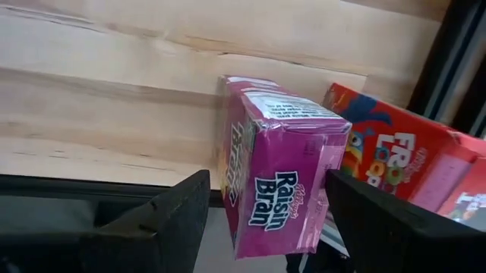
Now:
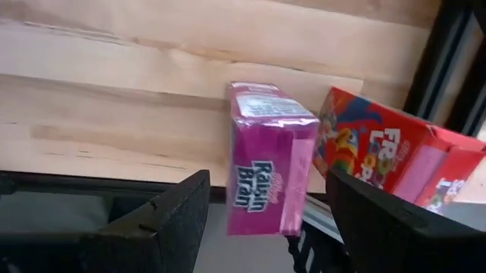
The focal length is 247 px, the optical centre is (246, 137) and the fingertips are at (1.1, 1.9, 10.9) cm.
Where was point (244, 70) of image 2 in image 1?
[236, 63]
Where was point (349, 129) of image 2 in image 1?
[353, 131]
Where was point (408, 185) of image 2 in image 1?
[424, 199]
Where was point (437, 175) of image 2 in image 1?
[458, 189]
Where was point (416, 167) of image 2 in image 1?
[435, 180]
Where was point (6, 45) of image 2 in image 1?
out of view
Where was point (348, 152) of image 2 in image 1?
[351, 156]
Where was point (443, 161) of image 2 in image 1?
[466, 174]
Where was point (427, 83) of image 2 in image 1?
[435, 82]
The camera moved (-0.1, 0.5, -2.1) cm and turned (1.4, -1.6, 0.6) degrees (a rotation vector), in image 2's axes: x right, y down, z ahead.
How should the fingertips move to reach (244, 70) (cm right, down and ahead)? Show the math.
Same point in image 1: (236, 63)
Lens distortion: small
Corrected for the turn = (236, 63) rotated by (-1.4, 1.6, -0.6) degrees = (242, 70)
Shift in x = 242 - 244 = -2 px, too small to triangulate
Depth ~ 22.1 cm
Right of the camera = (x - centre x) * depth / focal length = (244 - 246) * 22.1 / 247 = -0.2 cm
Down from the camera = (y - centre y) * depth / focal length = (70 - 137) * 22.1 / 247 = -6.0 cm
From the fingertips = (right, down, depth) - fingertips = (-0.2, -6.0, 22.1) - (1.1, 1.9, 10.9) = (-1.3, -7.9, 11.2) cm
Would closing now pinch that exact spot? no
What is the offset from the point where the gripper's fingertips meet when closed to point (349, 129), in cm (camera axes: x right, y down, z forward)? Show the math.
Same point in image 1: (353, 131)
Lens distortion: small
Corrected for the turn = (353, 131) rotated by (-1.4, 1.6, -0.6) degrees = (361, 136)
Shift in x = 361 - 349 = 12 px
Pixels from centre = 361 - 246 = 115 px
Depth = (focal length * move right - pixels from centre * move ahead) / shift = (247 * (-0.1) - 115 * (-2.1)) / 12 = (-24.7 - (-241.5)) / 12 = 216.8 / 12 = 18.1 cm
Right of the camera = (x - centre x) * depth / focal length = (349 - 246) * 18.1 / 247 = 7.5 cm
Down from the camera = (y - centre y) * depth / focal length = (129 - 137) * 18.1 / 247 = -0.6 cm
From the fingertips = (right, down, depth) - fingertips = (7.5, -0.6, 18.1) - (1.1, 1.9, 10.9) = (6.4, -2.5, 7.2) cm
Would closing now pinch that exact spot? no
